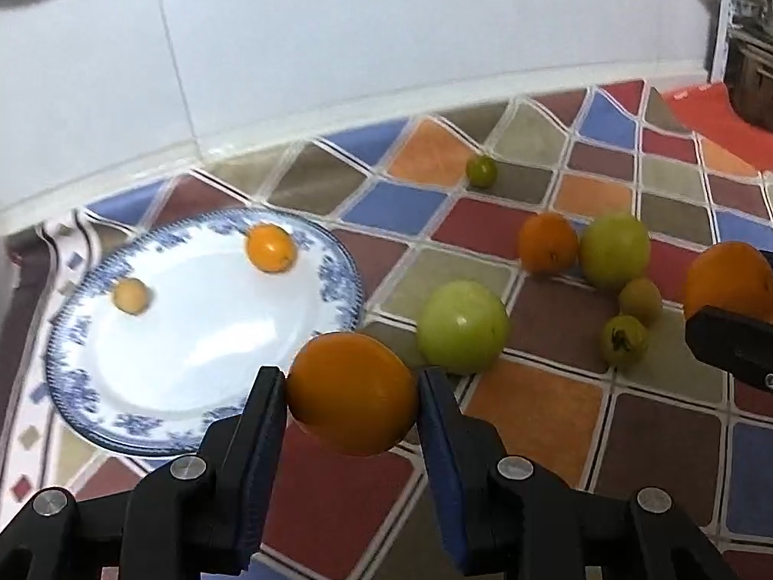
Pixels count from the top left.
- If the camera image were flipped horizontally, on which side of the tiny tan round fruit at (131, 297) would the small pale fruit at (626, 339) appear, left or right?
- left
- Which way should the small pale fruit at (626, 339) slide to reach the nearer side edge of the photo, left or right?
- right
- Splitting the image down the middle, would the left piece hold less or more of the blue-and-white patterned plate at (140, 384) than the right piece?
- more
